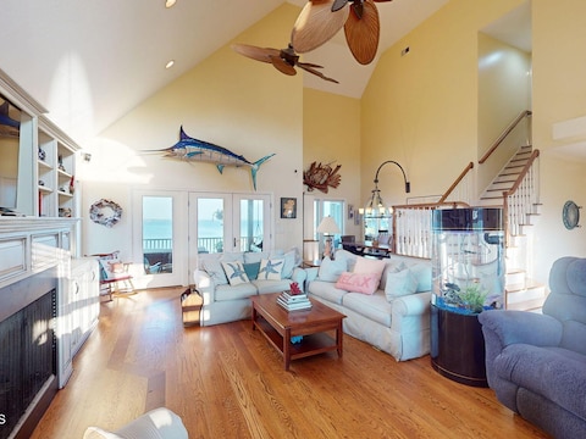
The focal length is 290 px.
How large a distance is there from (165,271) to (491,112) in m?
7.43

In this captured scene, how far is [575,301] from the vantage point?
2.18 m

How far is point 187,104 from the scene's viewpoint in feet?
20.3

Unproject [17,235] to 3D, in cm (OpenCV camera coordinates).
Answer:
(-170, 10, 188)

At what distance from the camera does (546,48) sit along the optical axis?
4732 mm

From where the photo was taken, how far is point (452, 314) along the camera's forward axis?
2554 mm

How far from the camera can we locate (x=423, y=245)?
5226 mm

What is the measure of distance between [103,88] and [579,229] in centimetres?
802

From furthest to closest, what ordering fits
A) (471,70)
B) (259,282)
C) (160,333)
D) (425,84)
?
(425,84) → (471,70) → (259,282) → (160,333)

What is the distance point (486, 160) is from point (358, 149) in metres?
4.06

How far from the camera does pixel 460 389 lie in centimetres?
241

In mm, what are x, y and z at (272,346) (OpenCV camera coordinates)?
(-212, 1403, 3235)

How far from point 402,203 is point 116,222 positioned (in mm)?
6464

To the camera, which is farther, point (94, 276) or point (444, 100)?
point (444, 100)

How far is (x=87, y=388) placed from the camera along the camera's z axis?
2.54 meters

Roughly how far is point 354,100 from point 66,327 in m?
8.97

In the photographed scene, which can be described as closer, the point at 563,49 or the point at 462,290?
the point at 462,290

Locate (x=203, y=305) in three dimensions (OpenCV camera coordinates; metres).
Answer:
(-1.15, 1.12, 3.86)

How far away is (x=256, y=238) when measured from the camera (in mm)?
6913

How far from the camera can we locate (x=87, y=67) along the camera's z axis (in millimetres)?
3168

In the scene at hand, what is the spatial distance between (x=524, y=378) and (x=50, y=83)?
4343 mm

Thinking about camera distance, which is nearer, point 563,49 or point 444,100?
point 563,49

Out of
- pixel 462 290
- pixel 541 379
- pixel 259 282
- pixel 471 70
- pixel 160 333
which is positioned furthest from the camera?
pixel 471 70
